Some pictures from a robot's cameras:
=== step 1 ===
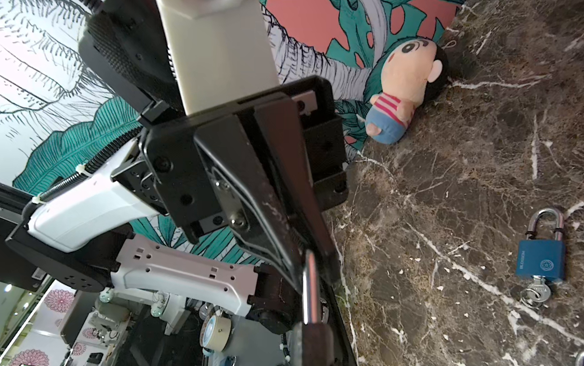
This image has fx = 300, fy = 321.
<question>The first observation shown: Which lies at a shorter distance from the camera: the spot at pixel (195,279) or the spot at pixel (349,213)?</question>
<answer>spot at pixel (195,279)</answer>
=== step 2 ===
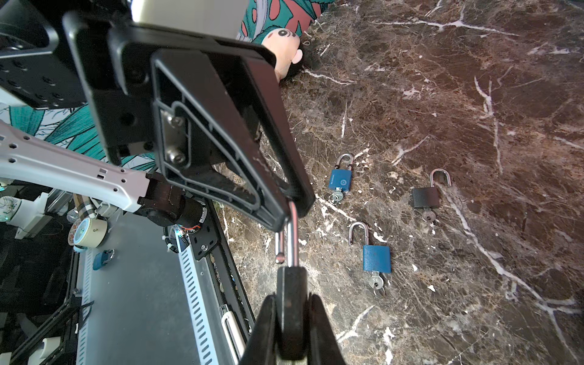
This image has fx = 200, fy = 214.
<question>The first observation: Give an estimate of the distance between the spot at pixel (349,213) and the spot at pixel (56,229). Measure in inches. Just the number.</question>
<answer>18.0</answer>
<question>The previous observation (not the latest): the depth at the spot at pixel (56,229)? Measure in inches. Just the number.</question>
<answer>13.6</answer>
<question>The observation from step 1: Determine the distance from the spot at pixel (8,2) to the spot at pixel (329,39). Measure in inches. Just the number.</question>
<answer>21.7</answer>
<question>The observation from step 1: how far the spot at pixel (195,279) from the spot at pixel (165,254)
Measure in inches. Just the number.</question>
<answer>2.2</answer>
